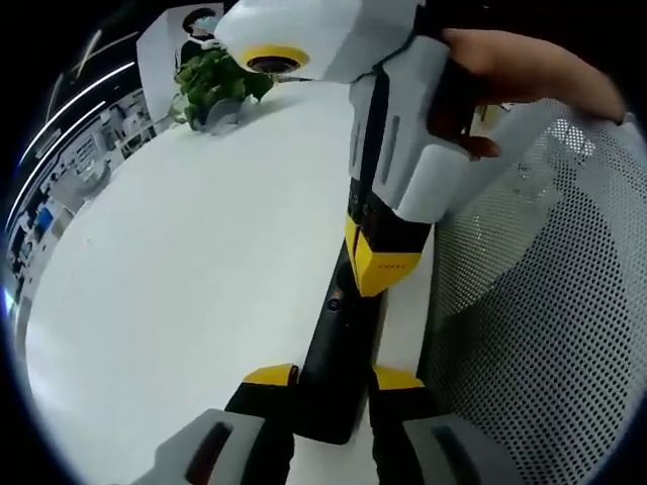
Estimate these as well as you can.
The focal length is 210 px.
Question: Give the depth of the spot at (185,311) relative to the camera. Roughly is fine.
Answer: I'd estimate 15 cm.

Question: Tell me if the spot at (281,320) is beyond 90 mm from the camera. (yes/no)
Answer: yes

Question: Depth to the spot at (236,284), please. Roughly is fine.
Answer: The depth is 16 cm.

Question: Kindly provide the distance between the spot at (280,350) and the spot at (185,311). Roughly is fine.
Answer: Looks like 9 cm.

